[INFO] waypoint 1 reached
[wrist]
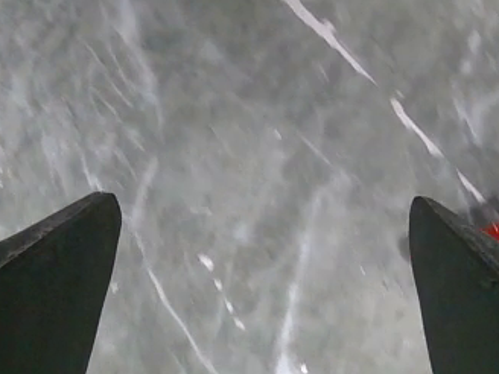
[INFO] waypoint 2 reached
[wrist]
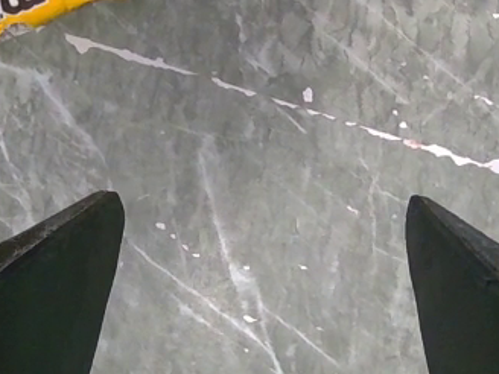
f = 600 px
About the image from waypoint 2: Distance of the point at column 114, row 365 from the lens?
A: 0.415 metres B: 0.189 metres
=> A: 0.415 metres
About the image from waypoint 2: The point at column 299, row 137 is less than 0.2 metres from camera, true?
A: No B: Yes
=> A: No
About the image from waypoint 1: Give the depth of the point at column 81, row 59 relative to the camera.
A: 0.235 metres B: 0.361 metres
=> A: 0.235 metres
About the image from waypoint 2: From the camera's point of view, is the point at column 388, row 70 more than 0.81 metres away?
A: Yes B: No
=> B: No
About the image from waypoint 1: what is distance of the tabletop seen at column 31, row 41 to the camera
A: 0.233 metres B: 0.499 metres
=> A: 0.233 metres
